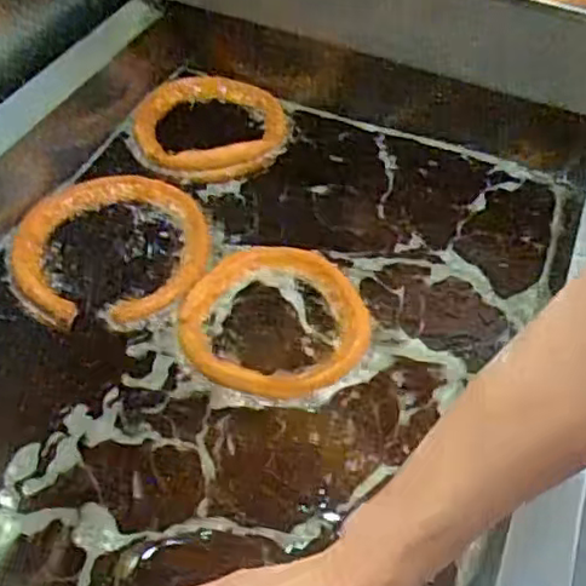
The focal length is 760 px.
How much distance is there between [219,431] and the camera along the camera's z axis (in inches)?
23.39

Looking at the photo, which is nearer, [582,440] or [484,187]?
[582,440]

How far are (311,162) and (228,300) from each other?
23.2 centimetres

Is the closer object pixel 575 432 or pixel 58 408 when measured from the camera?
pixel 575 432

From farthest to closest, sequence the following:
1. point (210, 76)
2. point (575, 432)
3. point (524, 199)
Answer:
point (210, 76) > point (524, 199) > point (575, 432)

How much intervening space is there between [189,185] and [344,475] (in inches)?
14.62

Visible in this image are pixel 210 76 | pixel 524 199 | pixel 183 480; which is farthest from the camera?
pixel 210 76

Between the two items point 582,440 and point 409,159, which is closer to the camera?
point 582,440

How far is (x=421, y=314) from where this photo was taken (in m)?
0.700

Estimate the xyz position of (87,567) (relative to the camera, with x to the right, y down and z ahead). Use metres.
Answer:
(-0.139, 0.185, 0.514)

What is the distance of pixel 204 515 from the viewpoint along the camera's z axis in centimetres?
54.5

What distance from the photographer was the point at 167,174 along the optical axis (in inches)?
31.83

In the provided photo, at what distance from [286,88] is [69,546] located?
59.7 centimetres

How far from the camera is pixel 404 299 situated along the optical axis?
71.3 centimetres

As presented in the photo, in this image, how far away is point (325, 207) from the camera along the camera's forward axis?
80.4cm

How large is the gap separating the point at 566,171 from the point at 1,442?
2.087ft

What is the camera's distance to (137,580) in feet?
1.676

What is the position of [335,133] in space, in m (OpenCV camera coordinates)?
(0.050, -0.185, 0.895)

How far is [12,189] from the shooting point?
765 mm

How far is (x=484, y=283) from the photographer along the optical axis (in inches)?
28.92

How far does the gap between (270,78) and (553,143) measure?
1.102 feet

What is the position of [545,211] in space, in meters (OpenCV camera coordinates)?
(0.273, -0.088, 0.825)

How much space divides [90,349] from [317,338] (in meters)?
0.194
